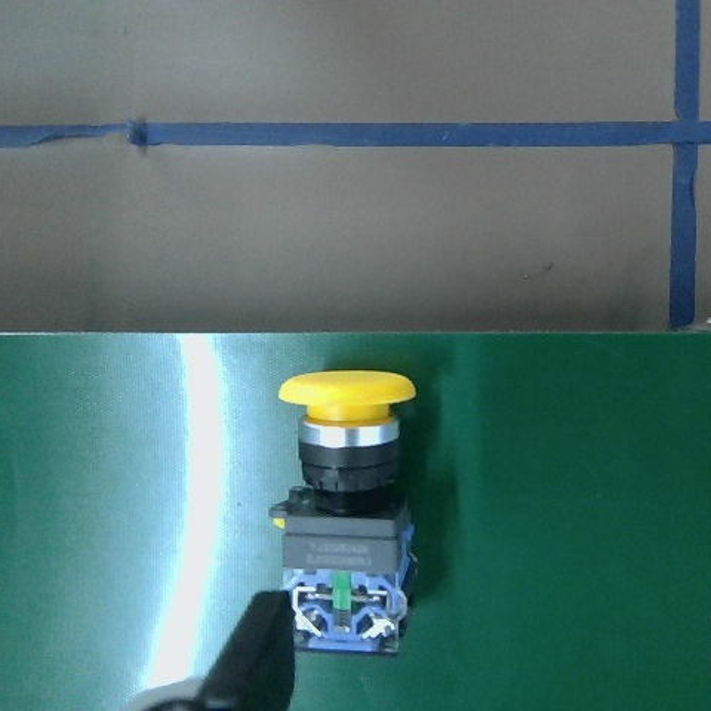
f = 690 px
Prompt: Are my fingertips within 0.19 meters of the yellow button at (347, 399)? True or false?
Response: True

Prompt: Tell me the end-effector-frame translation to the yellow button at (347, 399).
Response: Left 0.042 meters, then up 0.039 meters, then forward 0.053 meters

